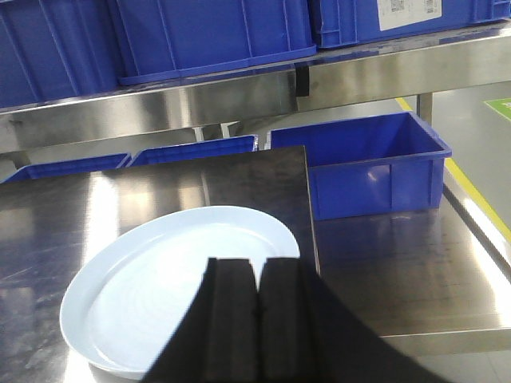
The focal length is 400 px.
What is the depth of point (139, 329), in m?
0.290
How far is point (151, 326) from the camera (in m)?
0.291
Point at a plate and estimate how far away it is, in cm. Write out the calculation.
Pixel: (126, 301)
Endpoints: (75, 349), (256, 210)
Span in pixels = √((256 - 75)² + (349 - 210)²) = 228 px
Physical span ≈ 18.1 cm
Depth = focal length × physical span / span in pixels = 400 × 18.1 / 228 = 31.8 cm
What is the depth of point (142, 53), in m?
0.680
